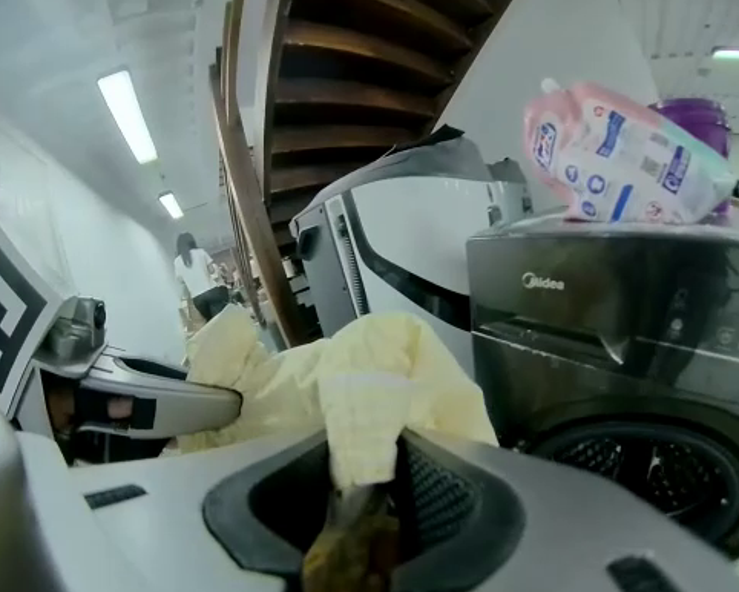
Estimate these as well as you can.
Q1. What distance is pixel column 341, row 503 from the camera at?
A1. About 7.7 cm.

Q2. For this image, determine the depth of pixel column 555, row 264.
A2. About 19.4 cm.

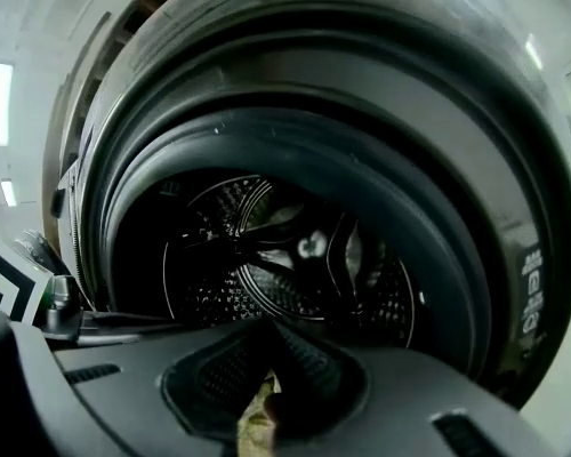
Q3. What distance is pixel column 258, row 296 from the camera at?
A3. About 56.3 cm.

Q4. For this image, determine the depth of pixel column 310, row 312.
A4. About 51.6 cm.

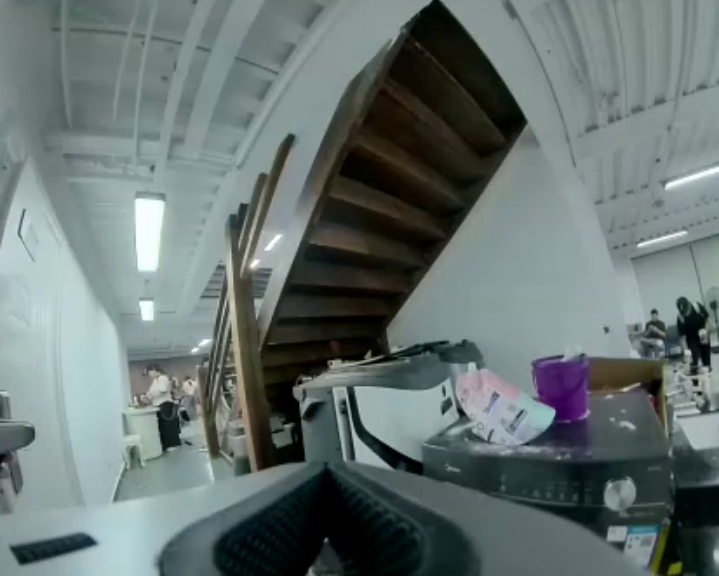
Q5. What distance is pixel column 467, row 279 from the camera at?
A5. About 195.5 cm.

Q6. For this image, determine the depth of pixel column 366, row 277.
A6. About 194.0 cm.

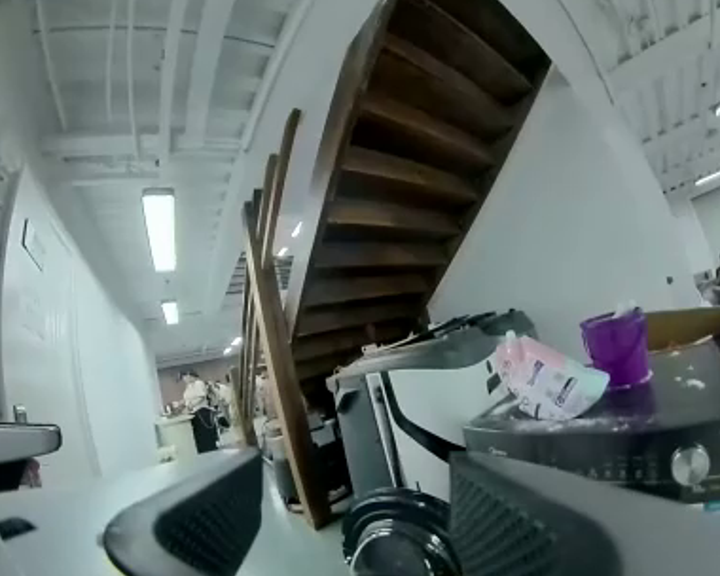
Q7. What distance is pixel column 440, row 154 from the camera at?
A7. About 157.3 cm.

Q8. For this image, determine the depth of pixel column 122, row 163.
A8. About 130.0 cm.

